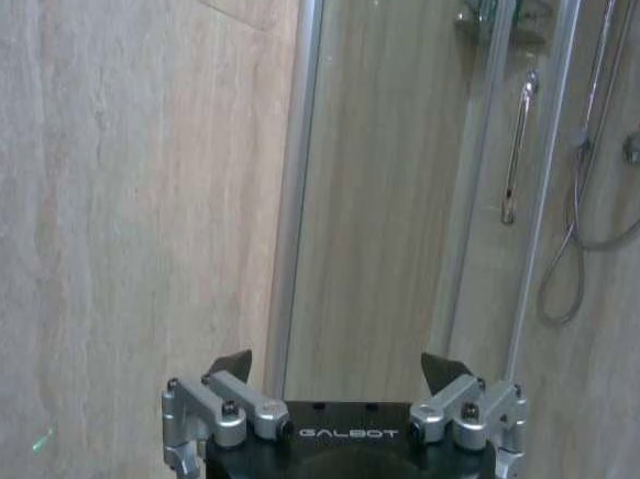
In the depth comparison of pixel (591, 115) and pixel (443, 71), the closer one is pixel (443, 71).
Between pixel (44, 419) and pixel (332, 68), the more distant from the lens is pixel (332, 68).
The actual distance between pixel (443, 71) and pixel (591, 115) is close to 840 mm.
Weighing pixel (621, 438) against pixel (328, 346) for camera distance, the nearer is pixel (328, 346).
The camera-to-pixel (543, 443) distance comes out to 1167 mm.
